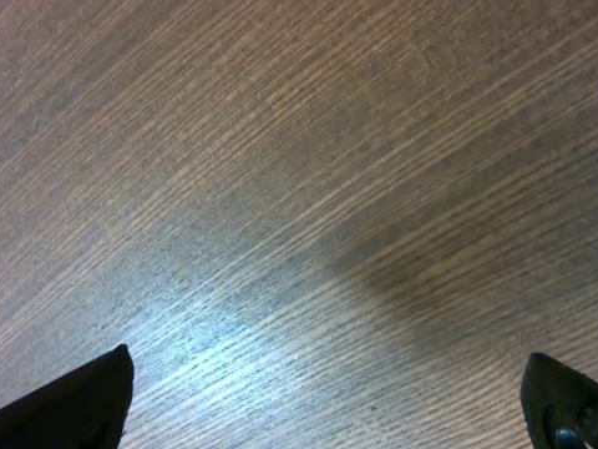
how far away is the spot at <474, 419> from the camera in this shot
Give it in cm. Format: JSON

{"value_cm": 13.0}

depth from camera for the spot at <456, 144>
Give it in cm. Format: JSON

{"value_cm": 13.2}

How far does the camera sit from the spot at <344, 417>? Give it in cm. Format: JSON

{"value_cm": 14.7}

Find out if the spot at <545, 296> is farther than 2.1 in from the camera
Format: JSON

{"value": true}

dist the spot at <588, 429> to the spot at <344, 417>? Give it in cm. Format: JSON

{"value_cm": 9.2}

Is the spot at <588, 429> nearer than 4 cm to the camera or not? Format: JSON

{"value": false}

